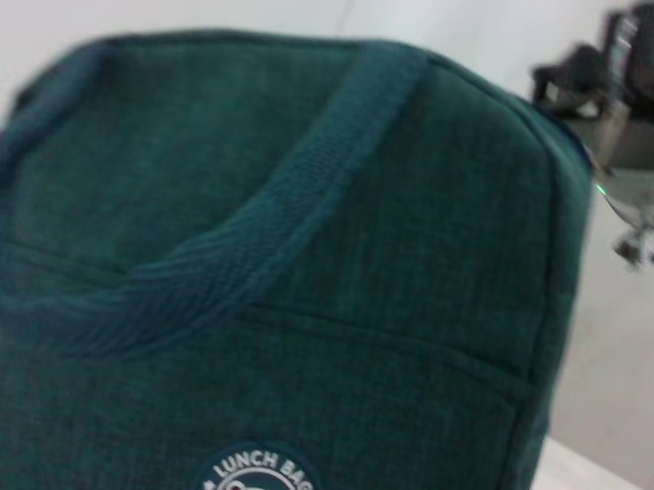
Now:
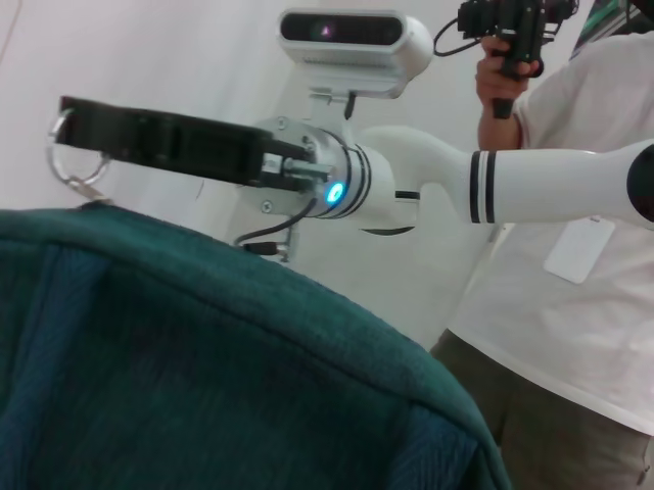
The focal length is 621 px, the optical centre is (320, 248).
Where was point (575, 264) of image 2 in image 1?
out of view
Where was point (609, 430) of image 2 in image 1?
out of view
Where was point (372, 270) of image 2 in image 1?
[622, 349]
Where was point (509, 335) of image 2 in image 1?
out of view
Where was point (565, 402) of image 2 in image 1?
out of view
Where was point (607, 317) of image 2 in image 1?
out of view
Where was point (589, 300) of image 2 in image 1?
out of view
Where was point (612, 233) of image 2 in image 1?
out of view
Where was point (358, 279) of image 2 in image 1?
[604, 357]
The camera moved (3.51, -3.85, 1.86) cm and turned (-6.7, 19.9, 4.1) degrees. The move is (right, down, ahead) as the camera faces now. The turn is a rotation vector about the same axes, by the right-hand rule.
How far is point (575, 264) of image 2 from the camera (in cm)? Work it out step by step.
Match in image 1: out of view, so can't triangulate
Depth ≈ 93.8 cm
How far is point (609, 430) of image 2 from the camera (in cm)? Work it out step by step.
Match in image 1: out of view, so can't triangulate
Depth ≈ 86.9 cm
